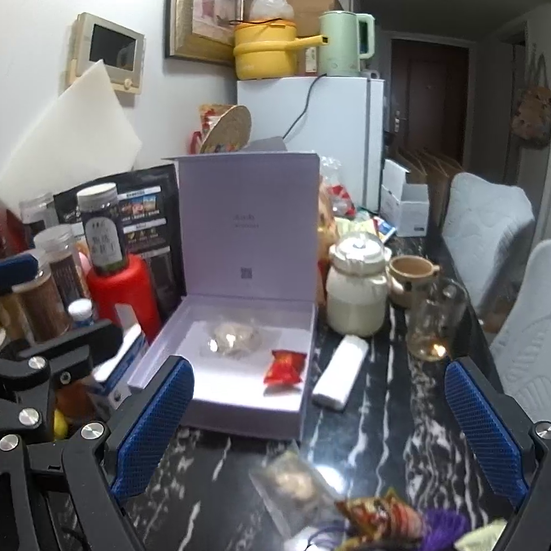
Suppose a haze effect is added that grows stronger toward the top of the picture; which of the red foil snack packet seen at x=285, y=369 or the jar seen at x=358, y=258 looks hazier? the jar
Which of the jar seen at x=358, y=258 or the red foil snack packet seen at x=285, y=369 has the larger y coordinate if y increases downward in the image? the red foil snack packet
